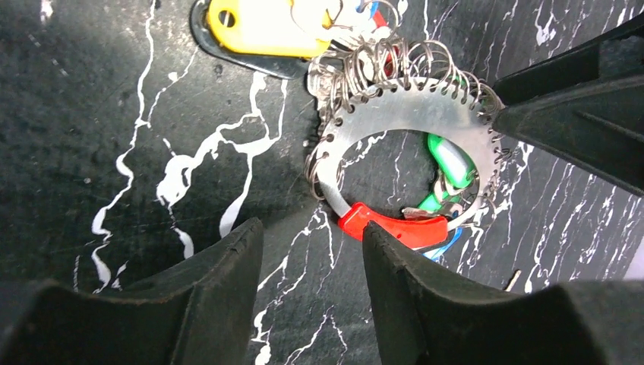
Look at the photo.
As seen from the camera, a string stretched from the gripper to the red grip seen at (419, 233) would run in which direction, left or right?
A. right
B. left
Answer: A.
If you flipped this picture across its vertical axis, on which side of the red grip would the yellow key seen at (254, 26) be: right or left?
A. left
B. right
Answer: B.
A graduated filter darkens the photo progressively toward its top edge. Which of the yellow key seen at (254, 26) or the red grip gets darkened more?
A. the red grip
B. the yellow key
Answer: B.
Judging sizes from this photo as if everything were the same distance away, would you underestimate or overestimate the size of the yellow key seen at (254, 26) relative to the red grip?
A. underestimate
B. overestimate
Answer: B.
